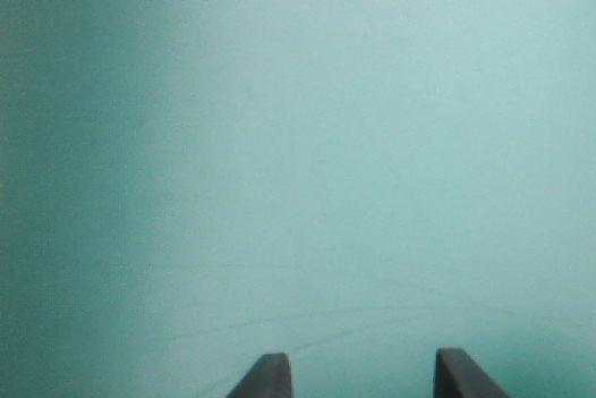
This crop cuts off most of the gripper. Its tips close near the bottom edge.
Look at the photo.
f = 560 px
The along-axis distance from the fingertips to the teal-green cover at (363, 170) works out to 20 centimetres.
